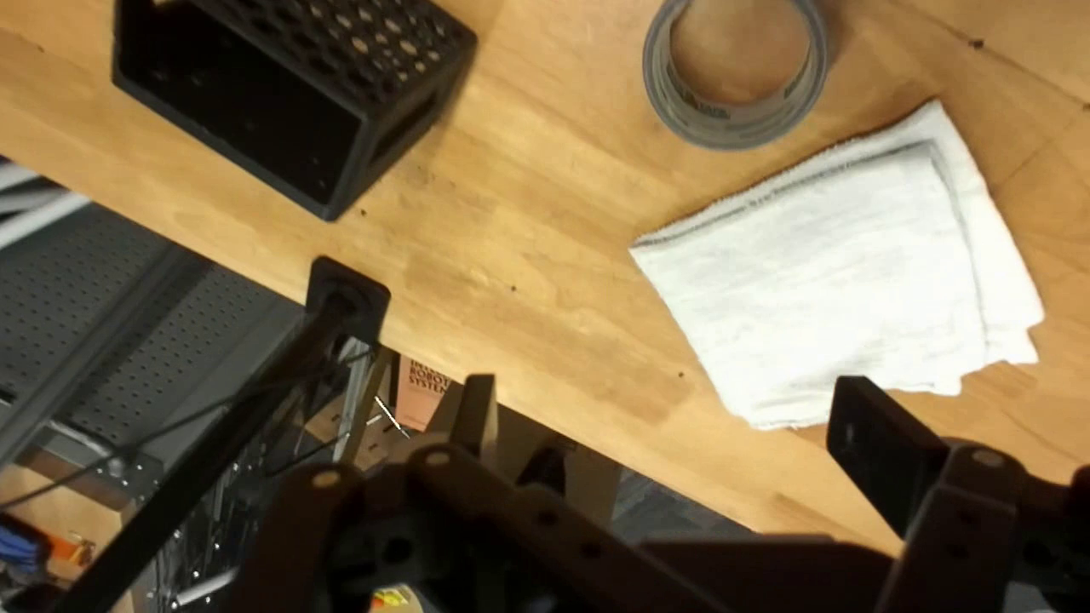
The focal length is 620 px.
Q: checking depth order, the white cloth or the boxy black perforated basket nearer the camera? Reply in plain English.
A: The boxy black perforated basket, by the look of it.
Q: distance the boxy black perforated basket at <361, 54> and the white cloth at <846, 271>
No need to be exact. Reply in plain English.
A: roughly 32 cm
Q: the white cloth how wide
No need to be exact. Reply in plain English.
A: The white cloth: about 21 cm.
